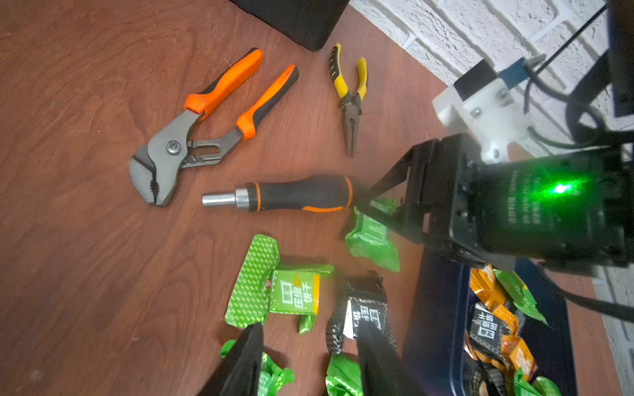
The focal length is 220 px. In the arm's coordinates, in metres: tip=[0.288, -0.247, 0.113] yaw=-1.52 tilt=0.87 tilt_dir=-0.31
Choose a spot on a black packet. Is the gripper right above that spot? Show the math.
Black packet: at (363, 308)
Spot straight below the gripper: (268, 309)
Gap right in the picture: about 0.079 m
Gap up in the picture: about -0.002 m
Picture right, in the arm's axes = (cos(yaw), sin(yaw)) = (cos(-1.52), sin(-1.52)) = (0.051, -0.999)
Picture up, in the arm's axes = (-sin(yaw), cos(yaw)) = (0.999, 0.051)
Move = gap right * picture right + gap up * picture up = 0.079 * (0.051, -0.999) + (-0.002) * (0.999, 0.051) = (0.002, -0.079) m
New position = tip + move = (0.288, -0.247) + (0.002, -0.079) = (0.290, -0.326) m
Distance to move = sqrt(0.002^2 + (-0.079)^2) = 0.079 m
Lined up (within 0.02 m)? 0.079 >= 0.02, so no
